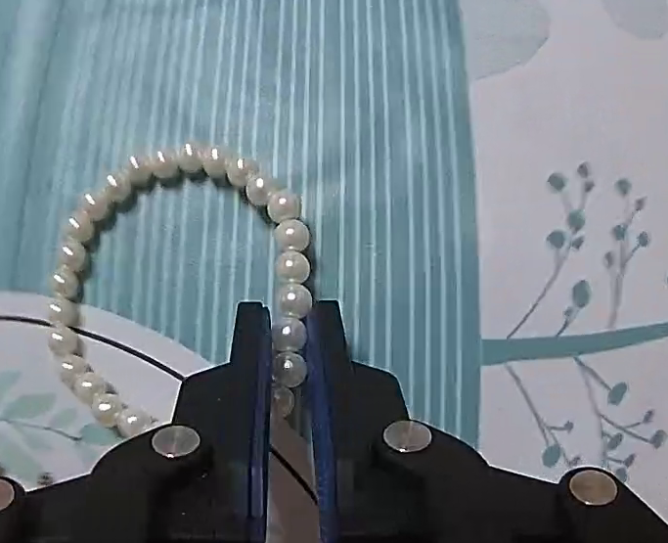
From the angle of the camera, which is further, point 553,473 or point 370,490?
point 553,473

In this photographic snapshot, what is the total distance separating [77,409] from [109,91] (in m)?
0.081

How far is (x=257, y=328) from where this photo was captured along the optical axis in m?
0.114

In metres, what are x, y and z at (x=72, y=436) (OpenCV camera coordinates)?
(-0.060, 0.041, 0.129)

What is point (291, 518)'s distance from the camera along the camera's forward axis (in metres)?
0.126

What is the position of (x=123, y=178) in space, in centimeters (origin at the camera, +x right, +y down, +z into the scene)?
(-5.1, -2.2, 13.8)

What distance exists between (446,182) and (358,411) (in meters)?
0.068

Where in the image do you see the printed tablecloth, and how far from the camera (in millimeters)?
[646,113], 140 millimeters

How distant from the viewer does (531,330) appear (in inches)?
5.20

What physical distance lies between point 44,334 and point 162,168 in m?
0.050

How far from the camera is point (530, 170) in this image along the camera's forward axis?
13.8 centimetres

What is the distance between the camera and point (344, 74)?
143mm

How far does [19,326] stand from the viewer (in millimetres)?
134

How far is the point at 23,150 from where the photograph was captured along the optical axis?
14.1 cm

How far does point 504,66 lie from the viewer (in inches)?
5.60

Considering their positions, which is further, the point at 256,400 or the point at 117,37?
the point at 117,37

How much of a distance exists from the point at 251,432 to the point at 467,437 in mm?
63
